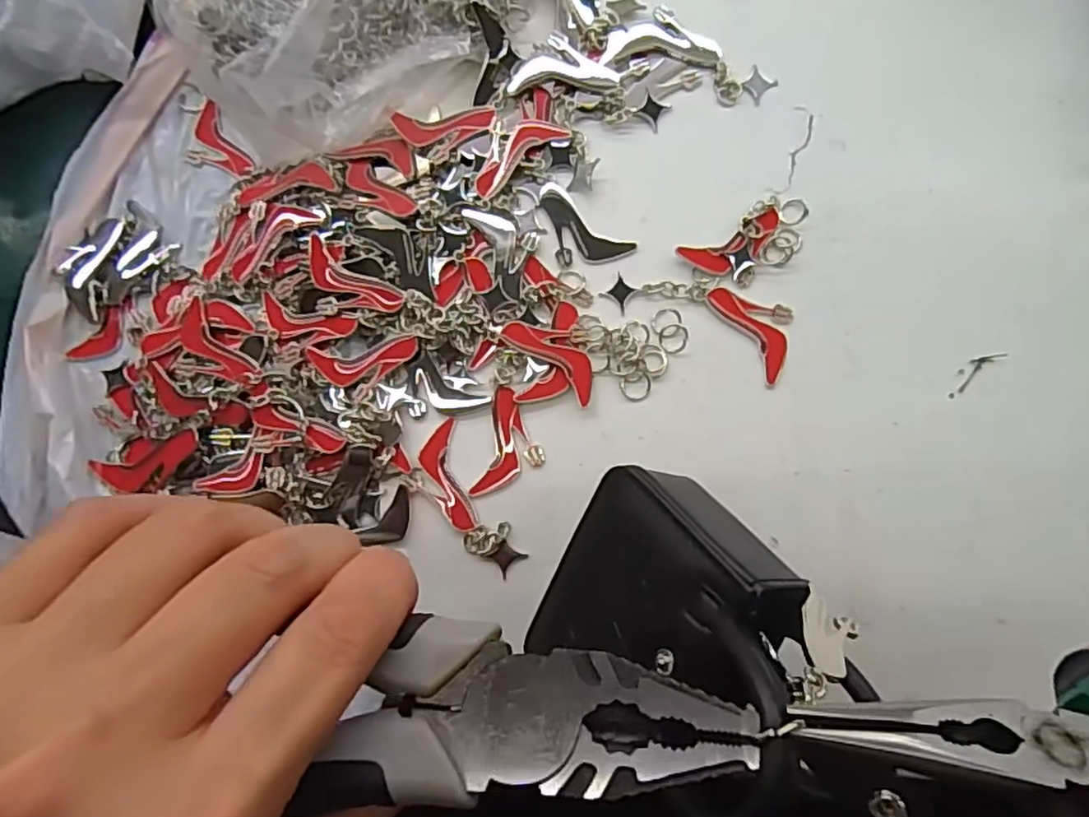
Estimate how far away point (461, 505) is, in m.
0.264
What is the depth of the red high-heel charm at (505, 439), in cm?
26.8
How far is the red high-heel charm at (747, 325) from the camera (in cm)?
27.2
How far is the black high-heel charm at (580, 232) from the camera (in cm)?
28.0
